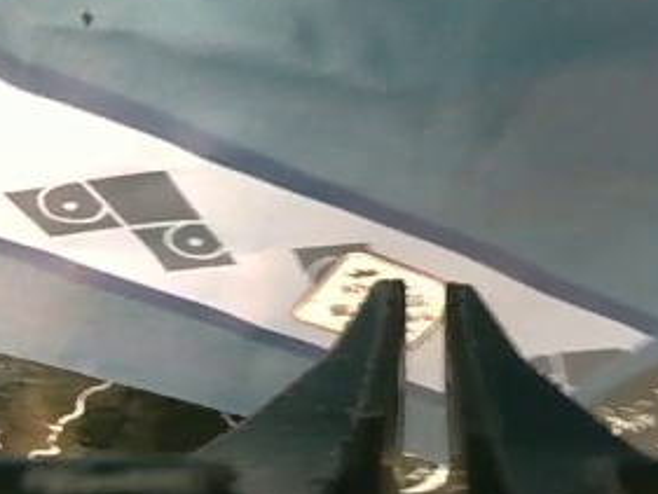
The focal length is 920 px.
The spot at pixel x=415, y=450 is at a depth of 24.7 centimetres.
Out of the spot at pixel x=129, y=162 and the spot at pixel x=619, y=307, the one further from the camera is the spot at pixel x=619, y=307.
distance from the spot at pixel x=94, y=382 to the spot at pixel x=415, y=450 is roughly 8.4 centimetres
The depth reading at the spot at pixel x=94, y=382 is 22.9 centimetres.
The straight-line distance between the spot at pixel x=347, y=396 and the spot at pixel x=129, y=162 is 7.4 centimetres.
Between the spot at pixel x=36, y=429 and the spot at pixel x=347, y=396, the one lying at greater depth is the spot at pixel x=36, y=429.
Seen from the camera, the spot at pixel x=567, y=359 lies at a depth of 20.3 centimetres.
